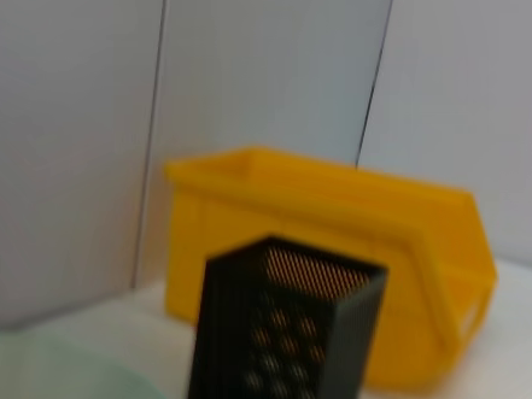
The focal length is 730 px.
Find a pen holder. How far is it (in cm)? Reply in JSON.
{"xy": [287, 358], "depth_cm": 34.7}
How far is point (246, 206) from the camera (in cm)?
48.7
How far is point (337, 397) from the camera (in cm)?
36.9
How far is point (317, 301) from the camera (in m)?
0.33
